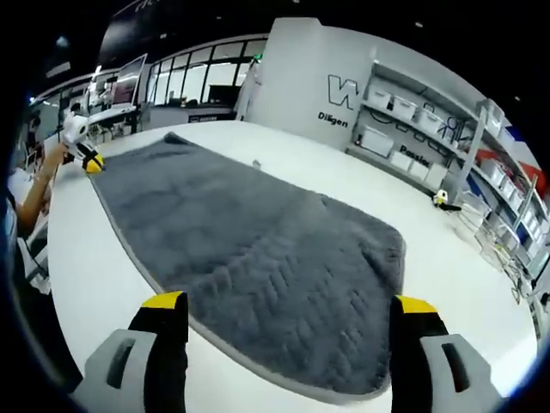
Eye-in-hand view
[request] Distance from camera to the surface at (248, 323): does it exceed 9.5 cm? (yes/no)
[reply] yes
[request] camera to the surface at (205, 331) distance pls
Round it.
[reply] The surface at (205, 331) sits about 12 cm away.
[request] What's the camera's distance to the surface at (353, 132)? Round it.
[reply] I'd estimate 229 cm.
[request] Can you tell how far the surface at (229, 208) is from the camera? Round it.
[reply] Estimated at 27 cm.
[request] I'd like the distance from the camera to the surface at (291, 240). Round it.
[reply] I'd estimate 24 cm.
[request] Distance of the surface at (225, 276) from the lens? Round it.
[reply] Roughly 17 cm from the viewpoint.
